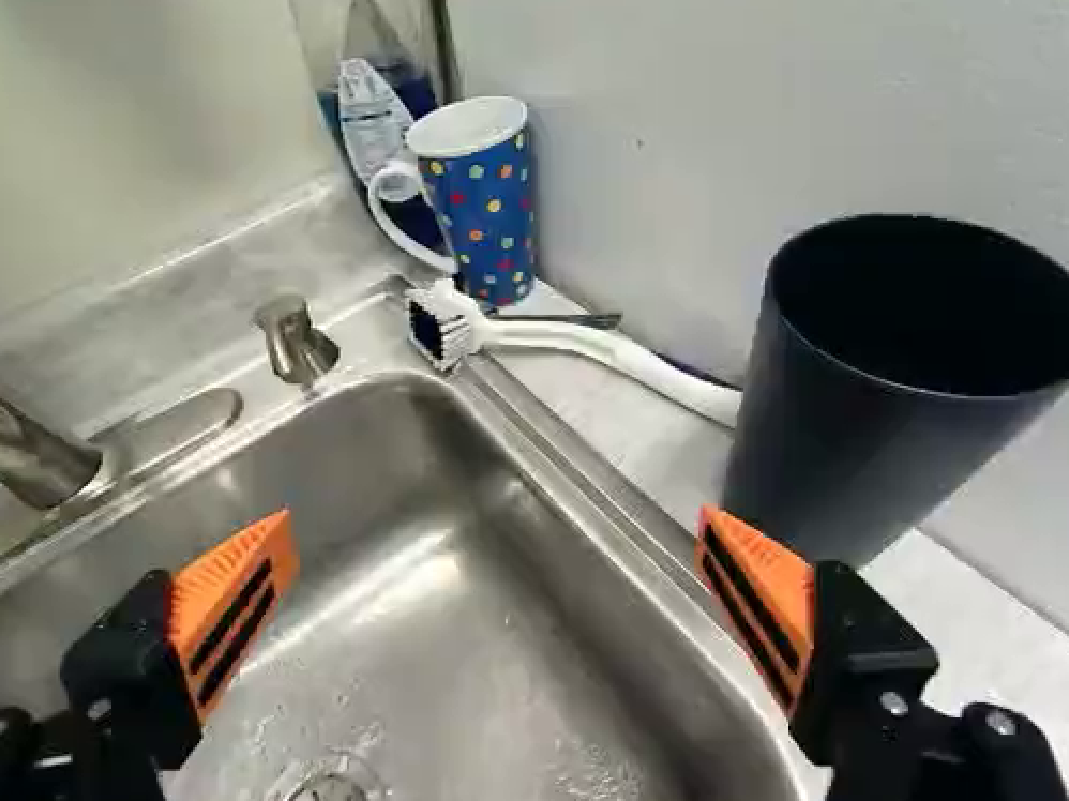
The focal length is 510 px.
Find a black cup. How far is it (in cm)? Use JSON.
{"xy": [915, 335], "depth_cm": 19.5}
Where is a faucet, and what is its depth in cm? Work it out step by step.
Position in the image: (303, 352)
Edge pixels: (264, 304), (318, 376)
Apparent span = √((318 - 264)² + (376 - 304)²) = 90 px
Physical span ≈ 6.9 cm
Depth = focal length × physical span / apparent span = 510 × 6.9 / 90 = 39.1 cm
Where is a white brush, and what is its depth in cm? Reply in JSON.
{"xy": [450, 328], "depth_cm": 37.3}
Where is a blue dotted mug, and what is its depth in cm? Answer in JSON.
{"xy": [468, 146], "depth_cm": 33.1}
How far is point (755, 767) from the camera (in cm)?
23.6
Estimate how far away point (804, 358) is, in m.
0.156
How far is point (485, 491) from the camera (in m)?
0.425
